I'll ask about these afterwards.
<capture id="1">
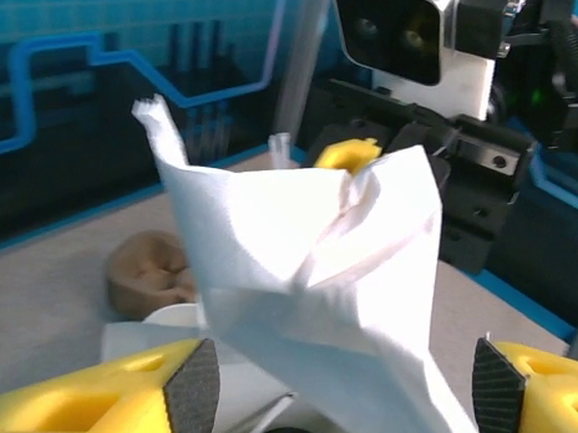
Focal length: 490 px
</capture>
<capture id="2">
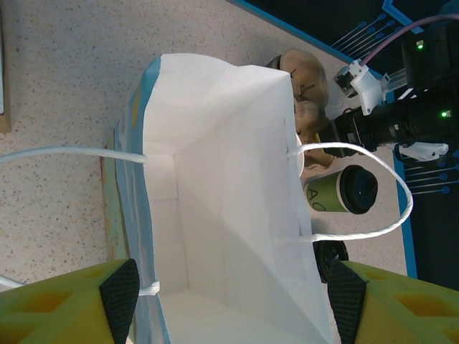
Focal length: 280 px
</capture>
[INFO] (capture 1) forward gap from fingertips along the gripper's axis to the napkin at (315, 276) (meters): 0.058
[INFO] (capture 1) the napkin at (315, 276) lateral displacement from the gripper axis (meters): left: 0.010
